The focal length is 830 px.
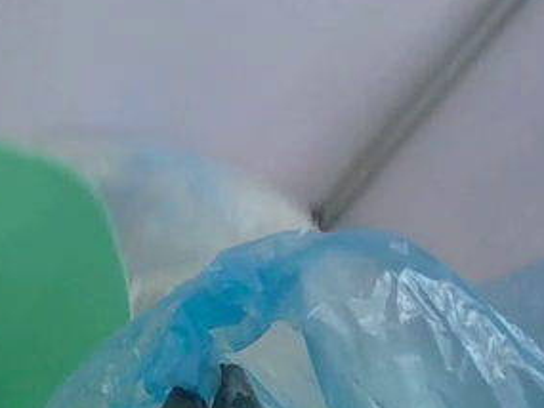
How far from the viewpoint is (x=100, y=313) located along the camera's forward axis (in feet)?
1.724

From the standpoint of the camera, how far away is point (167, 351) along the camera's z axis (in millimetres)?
137

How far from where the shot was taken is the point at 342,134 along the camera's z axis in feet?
3.596

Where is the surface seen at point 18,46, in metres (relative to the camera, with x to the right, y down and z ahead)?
(-0.231, -0.142, 0.747)

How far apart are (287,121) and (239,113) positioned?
0.075 metres

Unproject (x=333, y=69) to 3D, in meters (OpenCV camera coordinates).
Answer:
(0.068, -0.154, 0.985)

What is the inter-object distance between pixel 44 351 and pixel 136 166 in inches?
10.21

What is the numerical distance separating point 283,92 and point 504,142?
0.267 m

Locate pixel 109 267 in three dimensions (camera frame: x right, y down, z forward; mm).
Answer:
(-105, 41, 523)

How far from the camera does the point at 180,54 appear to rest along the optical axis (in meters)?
0.851

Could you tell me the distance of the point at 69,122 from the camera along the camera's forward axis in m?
0.850

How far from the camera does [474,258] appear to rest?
3.351 feet

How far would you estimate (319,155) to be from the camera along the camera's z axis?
3.637 feet

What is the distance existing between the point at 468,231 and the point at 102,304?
615 millimetres

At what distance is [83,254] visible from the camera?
54.5cm

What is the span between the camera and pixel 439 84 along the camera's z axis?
1047 mm
